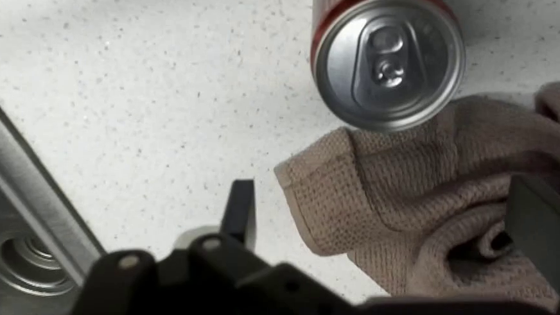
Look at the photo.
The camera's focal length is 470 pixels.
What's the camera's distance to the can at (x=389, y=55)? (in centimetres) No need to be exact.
The camera is 16 cm from the can at (x=389, y=55).
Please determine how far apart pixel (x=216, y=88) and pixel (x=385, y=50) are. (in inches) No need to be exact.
Straight line: 6 in.
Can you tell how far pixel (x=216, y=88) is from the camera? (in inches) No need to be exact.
About 12 in from the camera.
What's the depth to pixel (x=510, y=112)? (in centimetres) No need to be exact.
About 27 cm.
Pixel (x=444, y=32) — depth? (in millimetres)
About 149 mm.
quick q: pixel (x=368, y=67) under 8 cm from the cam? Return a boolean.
False
